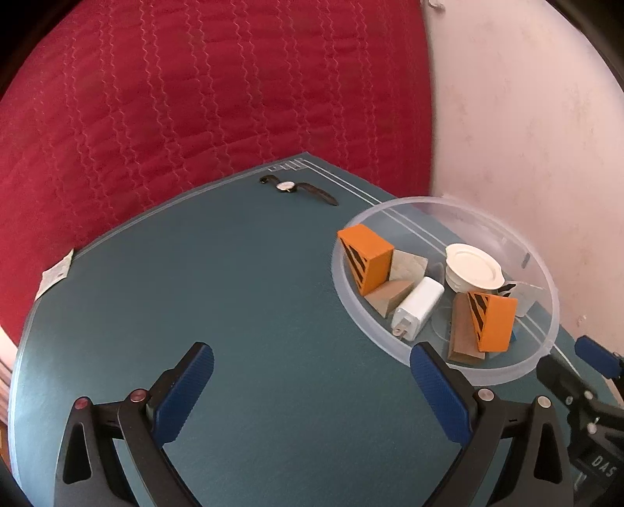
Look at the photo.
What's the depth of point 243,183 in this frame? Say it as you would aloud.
seventeen inches

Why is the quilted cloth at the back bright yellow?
The quilted cloth at the back is actually red, not yellow.

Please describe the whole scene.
A dark teal surface holds a clear round container with orange-and-black blocks, some plain brown and tan pieces, and a few white items inside. A wristwatch lies farther back, with a red quilted cloth and a pale wall behind. Black gripper fingers with blue pads reach in from the bottom of the view.

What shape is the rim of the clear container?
The rim of the clear container is round.

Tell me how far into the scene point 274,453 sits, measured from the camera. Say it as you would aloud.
five inches

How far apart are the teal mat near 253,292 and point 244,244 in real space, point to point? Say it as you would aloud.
three inches

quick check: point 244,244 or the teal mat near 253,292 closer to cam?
the teal mat near 253,292

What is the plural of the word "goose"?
Geese

